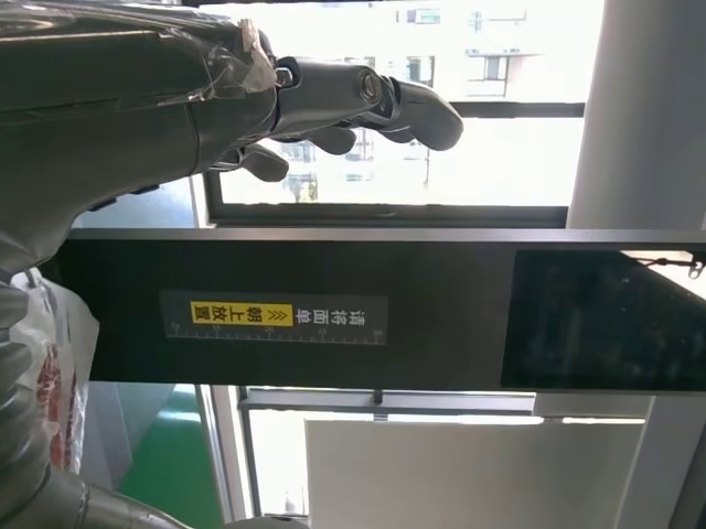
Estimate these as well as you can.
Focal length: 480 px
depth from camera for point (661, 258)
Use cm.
Looks like 35.8 centimeters.
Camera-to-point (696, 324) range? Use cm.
Somewhere near 37.0 centimeters.
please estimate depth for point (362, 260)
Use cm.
The depth is 37.3 centimeters.
